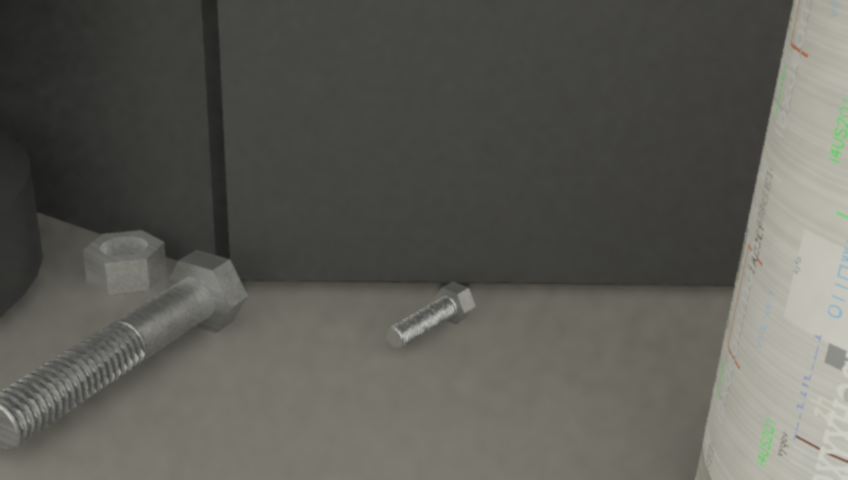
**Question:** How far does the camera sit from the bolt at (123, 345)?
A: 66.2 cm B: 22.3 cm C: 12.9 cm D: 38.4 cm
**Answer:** B: 22.3 cm

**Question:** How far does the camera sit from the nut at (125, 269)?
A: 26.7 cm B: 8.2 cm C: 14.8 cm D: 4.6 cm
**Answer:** A: 26.7 cm

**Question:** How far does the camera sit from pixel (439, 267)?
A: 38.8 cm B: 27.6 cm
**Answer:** B: 27.6 cm

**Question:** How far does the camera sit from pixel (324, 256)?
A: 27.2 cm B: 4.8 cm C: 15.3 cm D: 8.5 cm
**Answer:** A: 27.2 cm

